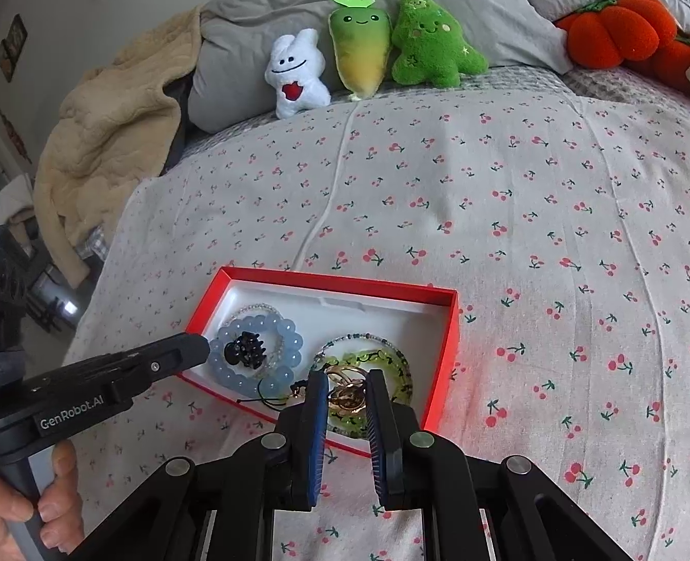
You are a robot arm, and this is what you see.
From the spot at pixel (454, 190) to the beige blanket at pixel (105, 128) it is 36 inches.
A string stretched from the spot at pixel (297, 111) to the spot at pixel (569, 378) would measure 23 inches.
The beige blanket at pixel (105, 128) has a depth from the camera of 24 inches.
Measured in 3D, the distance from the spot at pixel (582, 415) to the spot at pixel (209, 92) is 34 inches.
